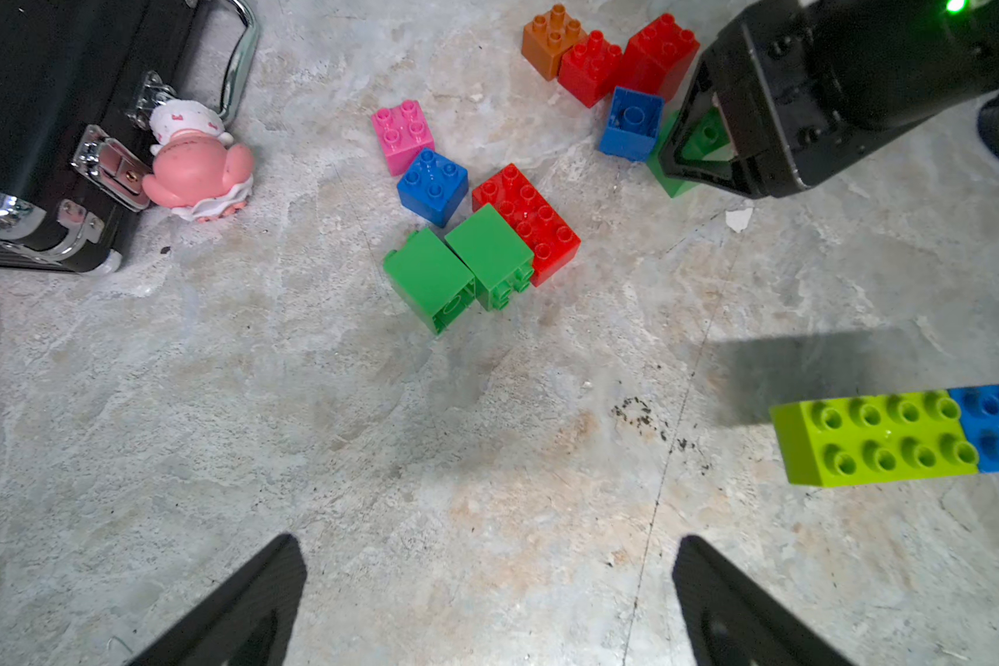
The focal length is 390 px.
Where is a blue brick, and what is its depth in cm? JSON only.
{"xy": [434, 181], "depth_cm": 23.5}
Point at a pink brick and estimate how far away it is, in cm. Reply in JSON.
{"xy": [403, 133], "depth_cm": 24.4}
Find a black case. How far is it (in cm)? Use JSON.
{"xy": [49, 38], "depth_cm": 20.6}
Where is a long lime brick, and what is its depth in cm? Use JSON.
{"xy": [882, 437], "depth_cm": 15.8}
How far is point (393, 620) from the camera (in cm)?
18.9
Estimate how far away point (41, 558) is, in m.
0.195
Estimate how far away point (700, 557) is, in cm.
8.4
